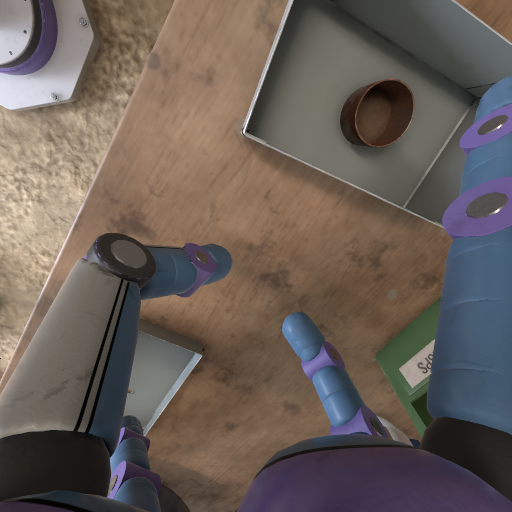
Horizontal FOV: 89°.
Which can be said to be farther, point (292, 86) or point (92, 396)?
point (292, 86)

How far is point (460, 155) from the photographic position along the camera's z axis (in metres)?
0.204

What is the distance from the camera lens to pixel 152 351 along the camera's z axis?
0.294 m

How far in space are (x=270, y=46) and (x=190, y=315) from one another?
24.6 cm

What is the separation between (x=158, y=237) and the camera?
23.8 centimetres

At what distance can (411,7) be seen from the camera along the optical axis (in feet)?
0.488

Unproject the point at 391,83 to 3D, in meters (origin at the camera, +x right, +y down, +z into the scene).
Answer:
(0.093, -0.119, 0.179)

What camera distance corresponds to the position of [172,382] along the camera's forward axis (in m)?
0.317

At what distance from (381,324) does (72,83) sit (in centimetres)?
113.7

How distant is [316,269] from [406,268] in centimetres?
9.7

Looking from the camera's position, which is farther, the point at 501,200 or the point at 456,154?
the point at 456,154

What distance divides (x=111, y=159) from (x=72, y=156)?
1022 millimetres

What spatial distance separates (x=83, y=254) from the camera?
0.239 metres

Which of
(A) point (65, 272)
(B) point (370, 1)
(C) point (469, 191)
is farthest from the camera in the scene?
(A) point (65, 272)

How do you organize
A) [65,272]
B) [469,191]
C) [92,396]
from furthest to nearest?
[65,272] > [469,191] > [92,396]

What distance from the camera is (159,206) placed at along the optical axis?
226 mm

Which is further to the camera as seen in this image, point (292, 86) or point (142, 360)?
point (142, 360)

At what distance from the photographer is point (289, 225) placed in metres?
0.243

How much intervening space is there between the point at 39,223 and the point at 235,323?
1210 millimetres

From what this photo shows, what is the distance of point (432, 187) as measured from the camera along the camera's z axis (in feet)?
0.720

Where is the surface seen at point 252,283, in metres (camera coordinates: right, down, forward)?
(-0.004, 0.028, 0.267)

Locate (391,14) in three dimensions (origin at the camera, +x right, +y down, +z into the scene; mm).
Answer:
(84, -150, 161)

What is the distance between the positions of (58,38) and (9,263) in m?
0.922
